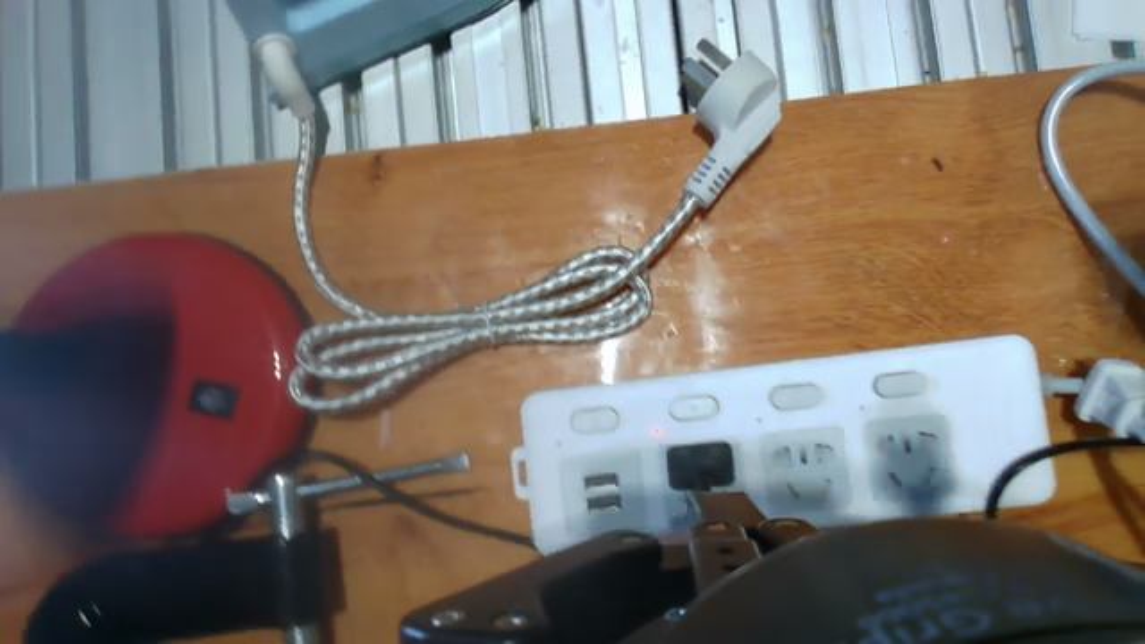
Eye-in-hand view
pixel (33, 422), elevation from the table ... 2.6 centimetres
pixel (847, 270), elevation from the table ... 0.0 centimetres
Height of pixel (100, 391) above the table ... 2.7 centimetres
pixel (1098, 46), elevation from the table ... 0.0 centimetres
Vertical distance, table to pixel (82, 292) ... 2.7 centimetres
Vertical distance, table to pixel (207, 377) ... 2.7 centimetres
